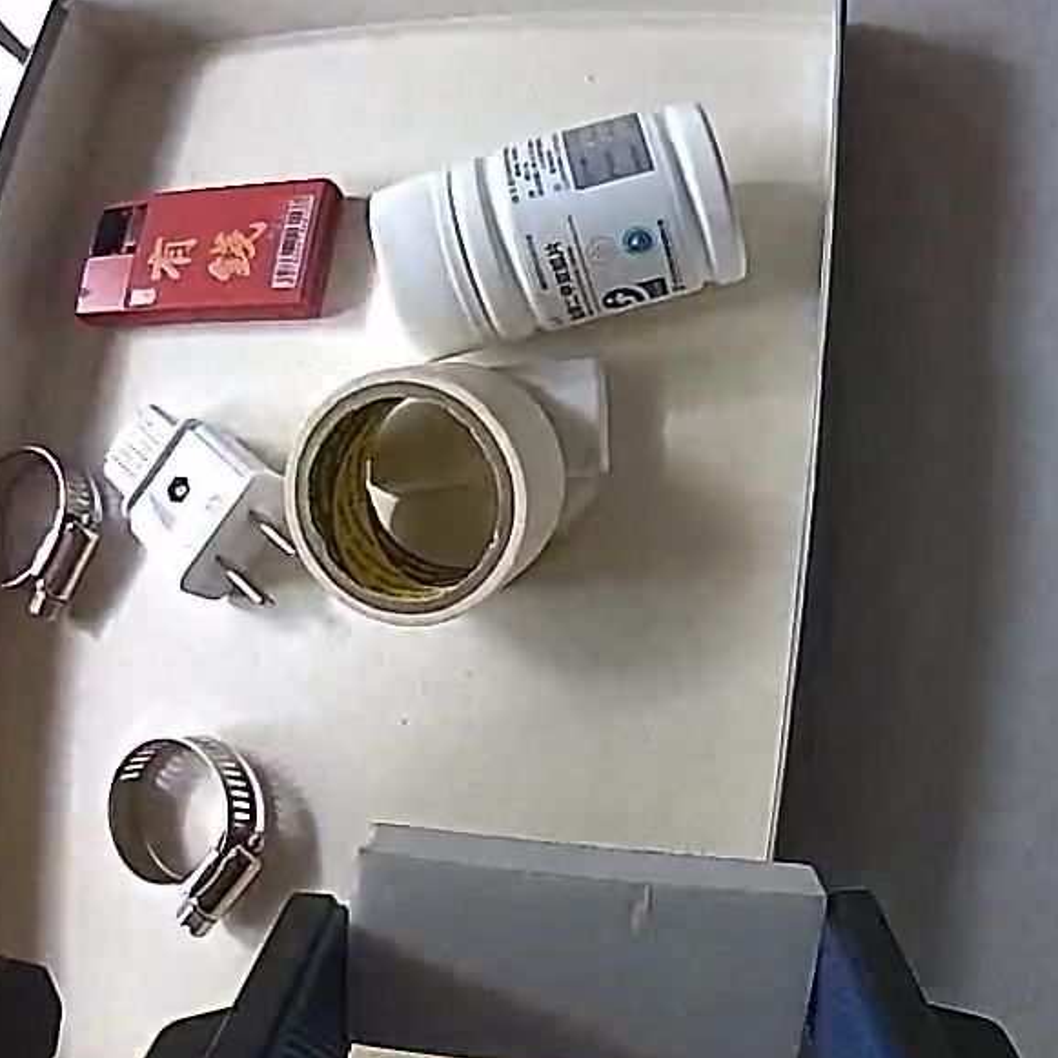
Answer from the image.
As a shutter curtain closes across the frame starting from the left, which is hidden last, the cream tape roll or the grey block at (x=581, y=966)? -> The grey block.
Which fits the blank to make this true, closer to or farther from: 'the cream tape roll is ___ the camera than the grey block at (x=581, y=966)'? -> Farther from.
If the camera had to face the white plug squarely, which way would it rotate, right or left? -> Left.
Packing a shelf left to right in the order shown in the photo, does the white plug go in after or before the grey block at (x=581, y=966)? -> Before.
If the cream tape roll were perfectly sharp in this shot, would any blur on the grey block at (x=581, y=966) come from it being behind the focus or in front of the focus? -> In front of the focus.
